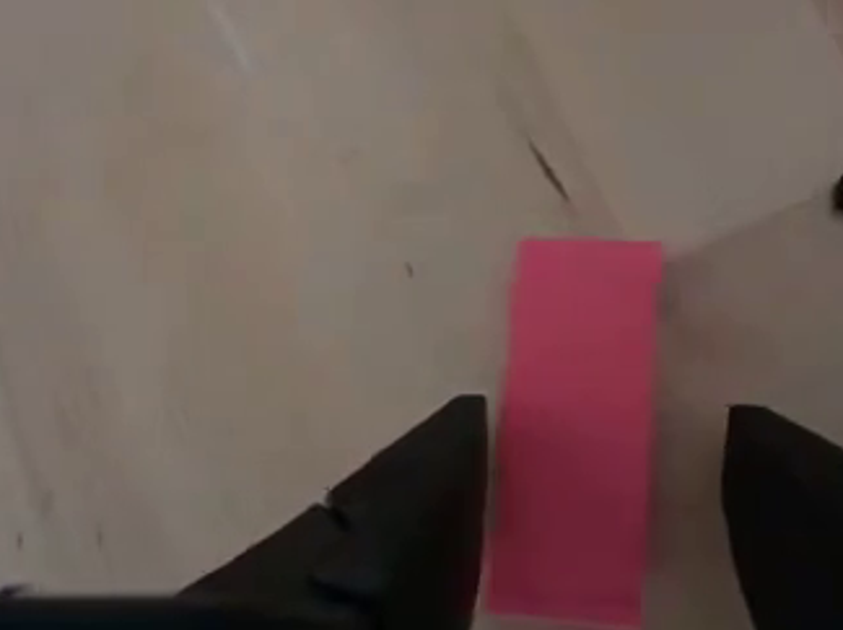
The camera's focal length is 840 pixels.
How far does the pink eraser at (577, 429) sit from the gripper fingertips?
It's 0.007 metres.
